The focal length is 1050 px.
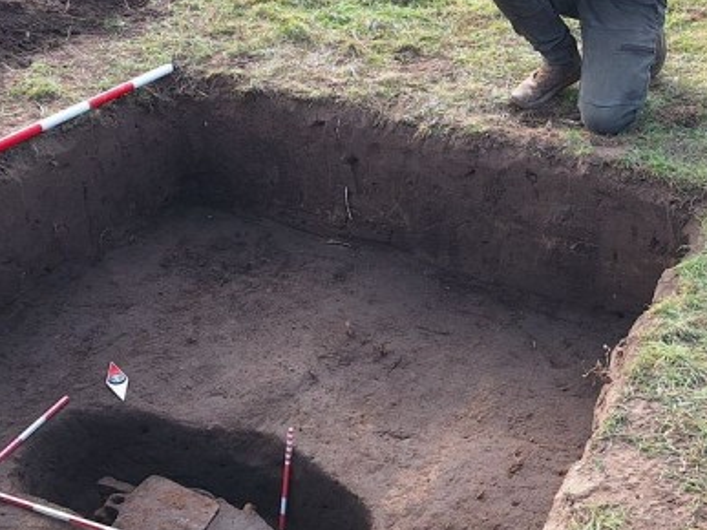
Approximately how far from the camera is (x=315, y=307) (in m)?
5.85

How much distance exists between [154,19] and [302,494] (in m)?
3.52

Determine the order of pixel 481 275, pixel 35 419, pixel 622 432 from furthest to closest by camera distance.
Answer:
pixel 481 275, pixel 35 419, pixel 622 432

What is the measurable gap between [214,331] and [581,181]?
2060 millimetres

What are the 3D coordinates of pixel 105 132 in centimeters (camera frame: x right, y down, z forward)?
(-141, -75, 585)

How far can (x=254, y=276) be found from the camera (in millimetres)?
6090

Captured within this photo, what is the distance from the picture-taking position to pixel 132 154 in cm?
605

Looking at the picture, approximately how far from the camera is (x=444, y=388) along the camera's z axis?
17.4 ft

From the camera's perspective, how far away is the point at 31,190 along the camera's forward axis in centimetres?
550

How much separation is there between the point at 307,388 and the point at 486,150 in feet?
5.17

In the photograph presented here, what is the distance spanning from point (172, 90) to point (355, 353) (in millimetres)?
1963

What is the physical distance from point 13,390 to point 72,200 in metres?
1.17

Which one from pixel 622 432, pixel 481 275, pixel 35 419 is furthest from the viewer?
pixel 481 275

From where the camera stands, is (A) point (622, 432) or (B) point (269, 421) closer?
(A) point (622, 432)

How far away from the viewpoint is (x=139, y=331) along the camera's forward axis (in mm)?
5657

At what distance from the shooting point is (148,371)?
17.7 ft

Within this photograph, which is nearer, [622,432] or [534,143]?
[622,432]

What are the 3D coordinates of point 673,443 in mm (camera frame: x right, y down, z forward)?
(1098, 620, 3830)

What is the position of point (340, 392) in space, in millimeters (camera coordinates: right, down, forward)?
(-69, 636, 5297)

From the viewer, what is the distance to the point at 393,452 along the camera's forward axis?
494cm

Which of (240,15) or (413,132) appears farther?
(240,15)

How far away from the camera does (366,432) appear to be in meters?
5.06

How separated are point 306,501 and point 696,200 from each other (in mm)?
2357
